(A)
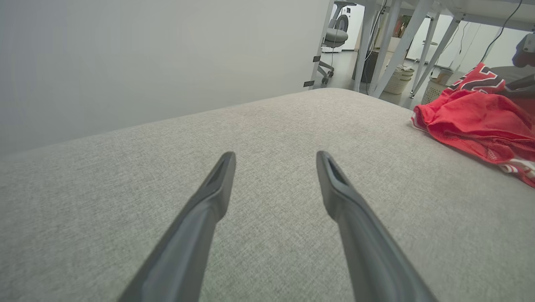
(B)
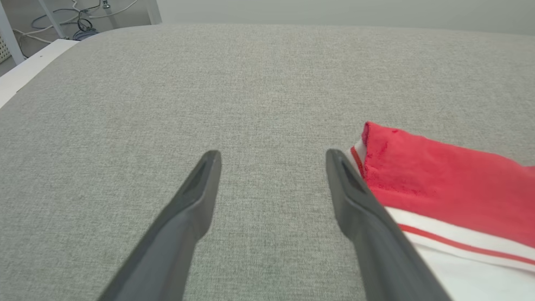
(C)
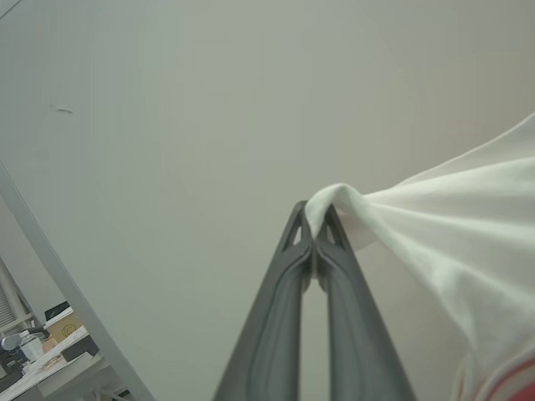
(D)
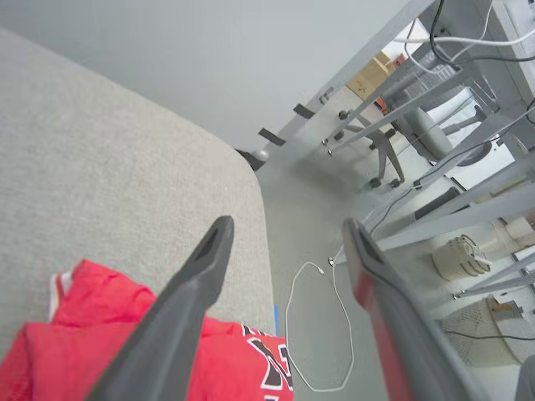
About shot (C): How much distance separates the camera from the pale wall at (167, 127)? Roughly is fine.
0.32 meters
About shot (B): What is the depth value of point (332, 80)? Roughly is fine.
0.26 meters
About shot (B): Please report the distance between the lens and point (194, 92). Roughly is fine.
0.26 meters
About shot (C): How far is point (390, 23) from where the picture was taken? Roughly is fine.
0.33 meters
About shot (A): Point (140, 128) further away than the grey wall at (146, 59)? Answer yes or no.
no
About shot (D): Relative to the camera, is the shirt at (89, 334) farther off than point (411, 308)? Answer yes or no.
yes
